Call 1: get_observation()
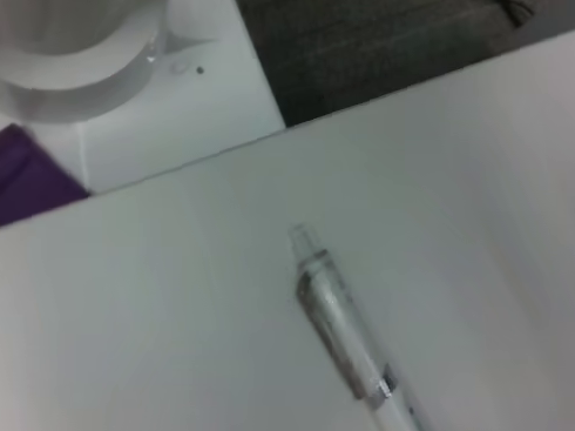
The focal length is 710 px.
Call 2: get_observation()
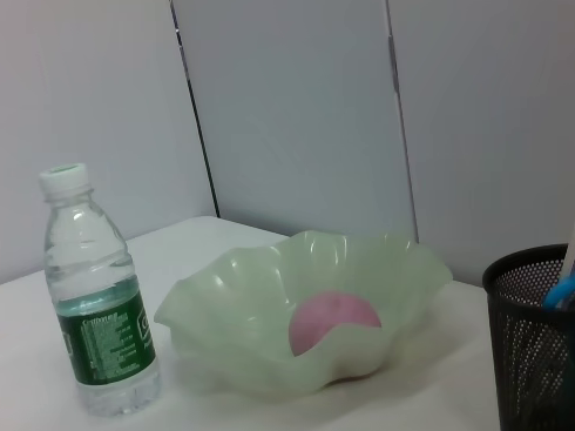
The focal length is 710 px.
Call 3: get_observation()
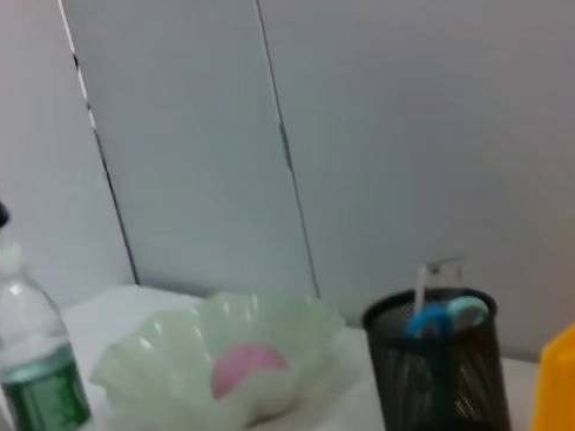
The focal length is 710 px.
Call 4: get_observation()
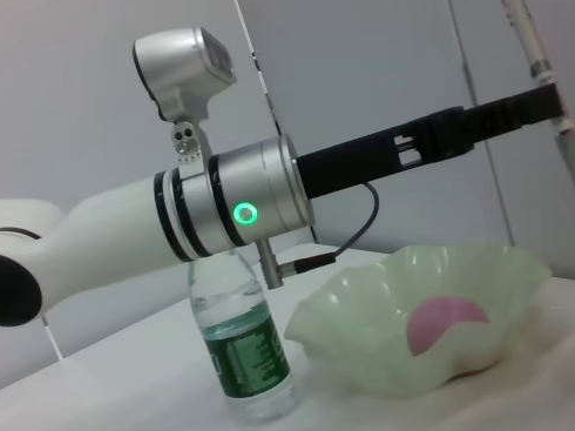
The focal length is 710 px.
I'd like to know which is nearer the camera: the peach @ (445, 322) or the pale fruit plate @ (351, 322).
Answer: Looks like the peach.
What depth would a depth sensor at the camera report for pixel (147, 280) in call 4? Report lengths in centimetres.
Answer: Close to 96.6 cm.
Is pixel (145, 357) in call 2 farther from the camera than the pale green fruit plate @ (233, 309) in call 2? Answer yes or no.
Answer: no
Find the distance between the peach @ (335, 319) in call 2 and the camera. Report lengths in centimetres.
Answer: 47.6 cm.
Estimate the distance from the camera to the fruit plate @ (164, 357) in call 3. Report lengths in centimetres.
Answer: The fruit plate @ (164, 357) in call 3 sits about 65.8 cm away.
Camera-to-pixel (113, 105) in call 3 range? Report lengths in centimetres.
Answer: 94.3 cm from the camera.
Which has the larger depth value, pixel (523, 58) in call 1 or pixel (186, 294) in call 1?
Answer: That's pixel (523, 58) in call 1.
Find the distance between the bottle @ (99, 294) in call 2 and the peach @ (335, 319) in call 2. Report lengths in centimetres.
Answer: Estimated: 16.0 cm.
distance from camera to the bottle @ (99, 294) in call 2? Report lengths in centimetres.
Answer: Roughly 47.6 cm from the viewpoint.
